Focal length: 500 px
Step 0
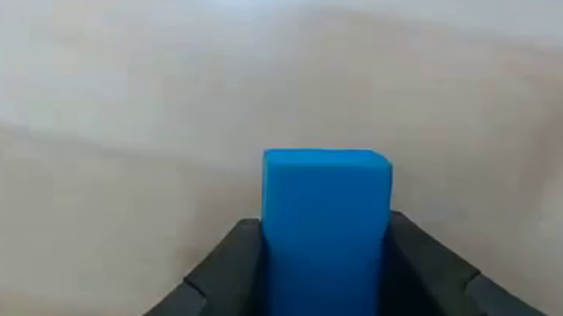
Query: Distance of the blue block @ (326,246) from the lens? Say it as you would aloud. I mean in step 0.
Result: Four inches
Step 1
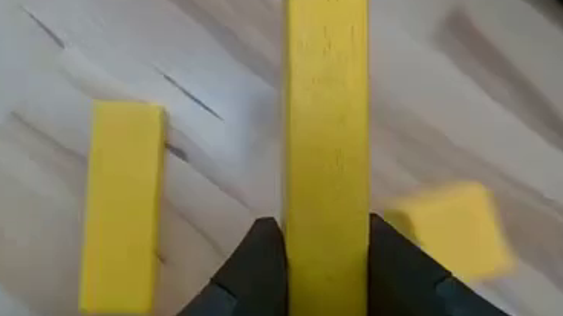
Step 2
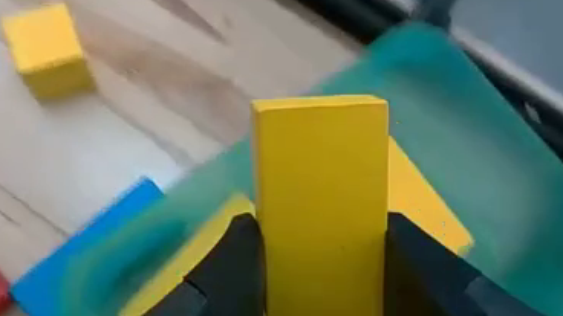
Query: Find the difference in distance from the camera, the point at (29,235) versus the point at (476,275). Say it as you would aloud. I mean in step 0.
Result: Two inches
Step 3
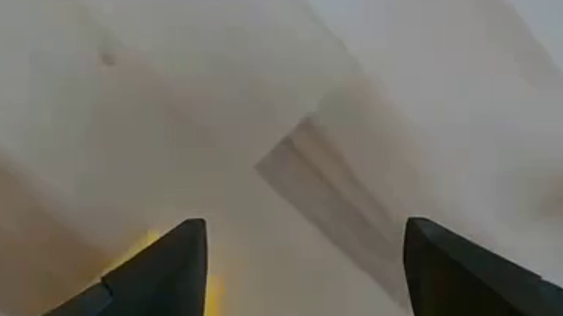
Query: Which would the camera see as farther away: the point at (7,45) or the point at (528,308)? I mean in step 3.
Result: The point at (7,45)
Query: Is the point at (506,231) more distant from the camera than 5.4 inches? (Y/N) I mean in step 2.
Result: Y
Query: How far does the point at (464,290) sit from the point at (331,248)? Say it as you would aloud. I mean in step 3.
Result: Three inches
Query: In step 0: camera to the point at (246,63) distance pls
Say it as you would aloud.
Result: Five inches
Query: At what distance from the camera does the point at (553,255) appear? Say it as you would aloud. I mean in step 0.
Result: Five inches
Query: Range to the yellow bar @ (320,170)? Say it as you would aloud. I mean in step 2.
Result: Four inches
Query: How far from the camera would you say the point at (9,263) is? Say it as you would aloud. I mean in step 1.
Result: Seven inches
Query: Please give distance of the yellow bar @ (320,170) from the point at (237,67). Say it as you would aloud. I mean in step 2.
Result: Seven inches
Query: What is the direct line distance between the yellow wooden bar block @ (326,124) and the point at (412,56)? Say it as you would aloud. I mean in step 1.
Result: Five inches
